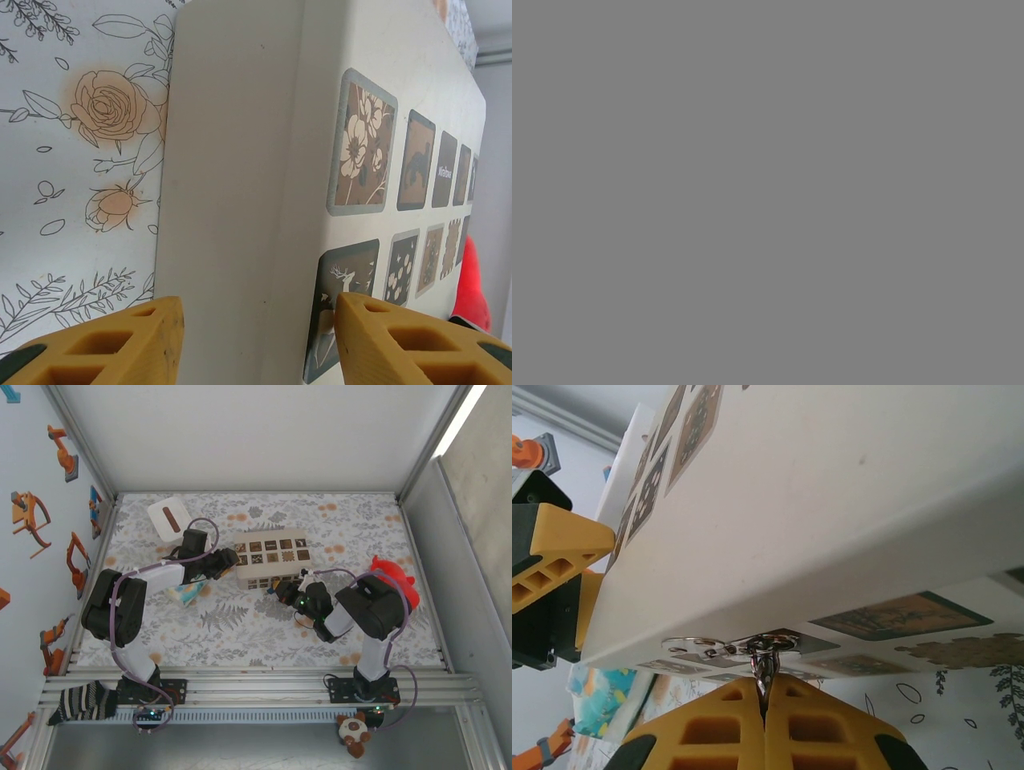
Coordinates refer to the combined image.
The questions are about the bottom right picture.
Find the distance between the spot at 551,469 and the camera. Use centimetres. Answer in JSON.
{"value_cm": 68.4}
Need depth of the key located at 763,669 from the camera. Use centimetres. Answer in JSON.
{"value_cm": 8.6}
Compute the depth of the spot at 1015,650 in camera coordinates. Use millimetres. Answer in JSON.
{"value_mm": 78}
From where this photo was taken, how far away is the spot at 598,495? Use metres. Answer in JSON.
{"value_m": 0.728}
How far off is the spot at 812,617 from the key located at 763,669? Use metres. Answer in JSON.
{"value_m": 0.027}
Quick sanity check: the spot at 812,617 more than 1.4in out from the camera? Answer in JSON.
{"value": true}
